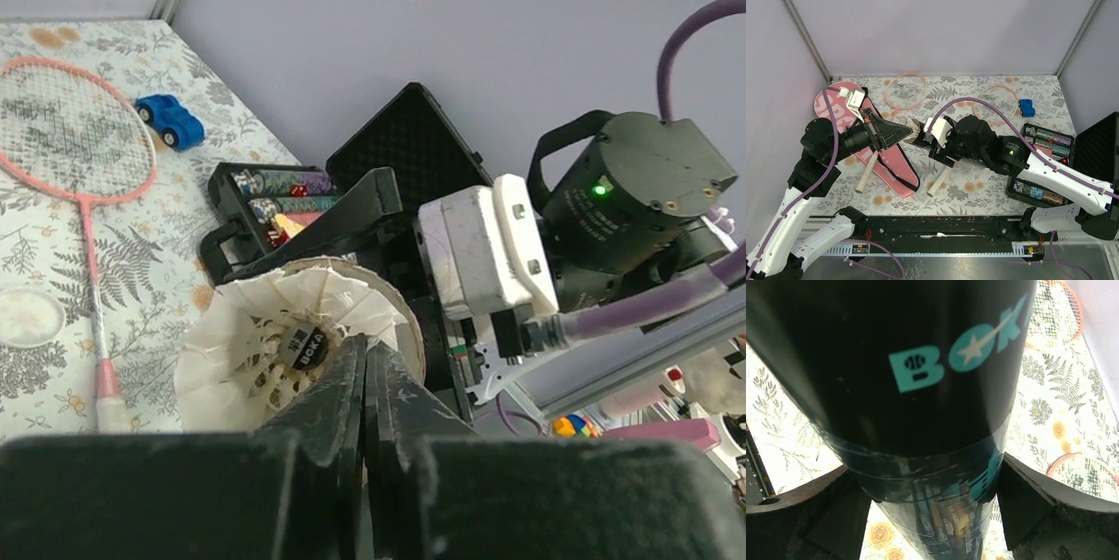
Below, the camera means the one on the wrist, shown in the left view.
1. Which one is more distant from the lens: the white shuttlecock at (280, 338) or the spot at (515, 93)?
The spot at (515, 93)
2. Work out how far the spot at (595, 122) is from the camera's viewpoint.
8.8 in
3. Can you tell me whether the spot at (28, 47) or the spot at (333, 149) is closer to the camera?
The spot at (28, 47)
4. Work out how far the spot at (648, 311) is from the camera's viewpoint.
6.0 in
5. what depth is the spot at (420, 192) at
30.9 in
6. Where along the depth axis is the spot at (680, 338), counting from the camera?
31.5 in
7. Straight-line distance, the spot at (595, 122) to the white shuttlecock at (280, 338)?
6.7 in
8. How far off is the spot at (420, 192) from the spot at (680, 338)?
19.1 in
